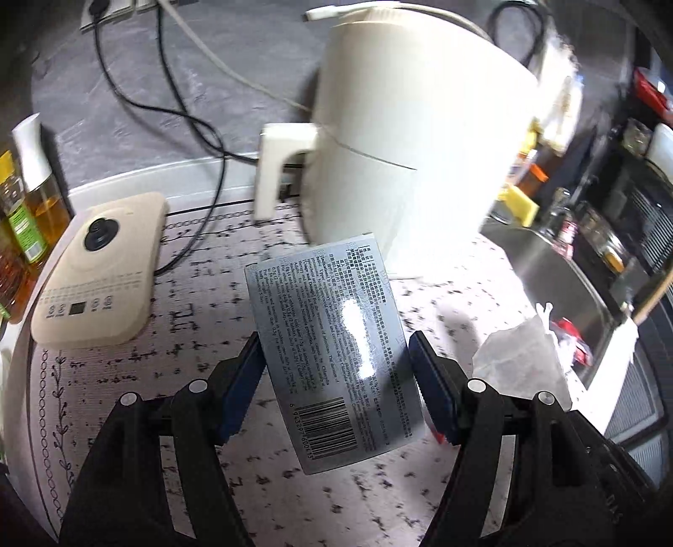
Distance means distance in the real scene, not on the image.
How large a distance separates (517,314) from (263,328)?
32.2cm

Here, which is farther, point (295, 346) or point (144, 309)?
point (144, 309)

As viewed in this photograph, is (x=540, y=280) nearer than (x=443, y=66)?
No

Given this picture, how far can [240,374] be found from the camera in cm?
8.2

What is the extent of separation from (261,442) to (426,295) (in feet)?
0.724

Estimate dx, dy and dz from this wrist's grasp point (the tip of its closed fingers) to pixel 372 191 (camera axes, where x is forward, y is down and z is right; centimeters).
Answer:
(7.0, -9.7, 2.9)

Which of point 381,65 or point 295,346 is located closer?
point 295,346

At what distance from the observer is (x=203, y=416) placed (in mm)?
61

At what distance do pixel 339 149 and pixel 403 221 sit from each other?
0.082 meters

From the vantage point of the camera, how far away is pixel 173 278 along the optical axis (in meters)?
0.236

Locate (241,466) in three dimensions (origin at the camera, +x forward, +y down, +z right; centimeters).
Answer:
(13.7, 14.1, -6.8)

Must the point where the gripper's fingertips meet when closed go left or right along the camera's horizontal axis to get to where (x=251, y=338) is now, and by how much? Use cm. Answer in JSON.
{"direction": "left", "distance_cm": 3.7}

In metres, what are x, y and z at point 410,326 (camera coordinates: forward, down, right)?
(0.250, 0.057, 0.075)

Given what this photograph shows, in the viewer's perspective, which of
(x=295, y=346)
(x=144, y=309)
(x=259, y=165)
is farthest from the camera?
(x=259, y=165)

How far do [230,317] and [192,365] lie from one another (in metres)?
0.058

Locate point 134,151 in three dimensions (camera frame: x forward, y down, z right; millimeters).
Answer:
(259, -171, -292)

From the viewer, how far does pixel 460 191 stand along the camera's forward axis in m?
0.199

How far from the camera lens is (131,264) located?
0.661 feet

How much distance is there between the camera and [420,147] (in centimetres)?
16.7

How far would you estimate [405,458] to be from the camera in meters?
0.159

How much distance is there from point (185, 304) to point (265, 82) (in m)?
0.295

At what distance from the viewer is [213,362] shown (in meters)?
0.189

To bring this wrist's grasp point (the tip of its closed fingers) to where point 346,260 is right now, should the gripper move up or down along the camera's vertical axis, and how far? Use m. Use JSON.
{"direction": "up", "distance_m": 0.039}

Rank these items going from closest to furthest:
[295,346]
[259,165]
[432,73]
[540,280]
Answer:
[295,346] → [432,73] → [259,165] → [540,280]

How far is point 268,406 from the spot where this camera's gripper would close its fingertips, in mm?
97

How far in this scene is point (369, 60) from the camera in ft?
0.450

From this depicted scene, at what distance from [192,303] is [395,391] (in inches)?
8.02
